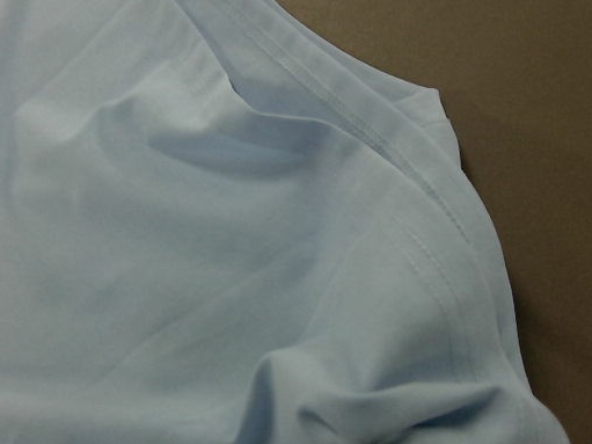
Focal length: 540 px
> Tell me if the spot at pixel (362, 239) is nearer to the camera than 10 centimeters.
no
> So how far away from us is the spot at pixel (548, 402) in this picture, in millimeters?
about 199 millimeters
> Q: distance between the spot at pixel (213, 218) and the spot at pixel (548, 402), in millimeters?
about 166 millimeters
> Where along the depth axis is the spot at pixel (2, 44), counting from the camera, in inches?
about 14 inches
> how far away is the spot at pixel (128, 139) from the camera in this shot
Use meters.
about 0.30 meters
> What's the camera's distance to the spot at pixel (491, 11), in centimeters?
about 24 centimeters
